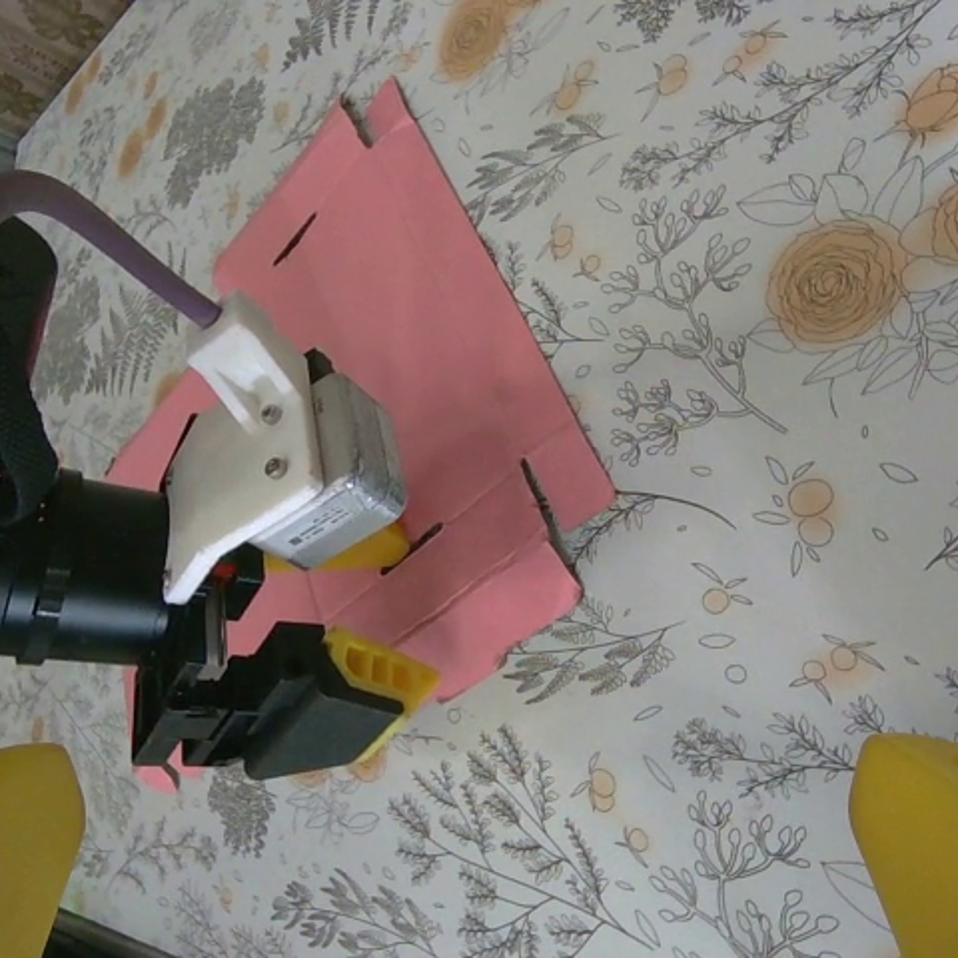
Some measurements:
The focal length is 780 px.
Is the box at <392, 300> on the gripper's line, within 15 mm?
No
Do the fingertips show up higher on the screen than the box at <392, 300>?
No
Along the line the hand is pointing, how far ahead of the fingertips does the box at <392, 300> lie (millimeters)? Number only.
296
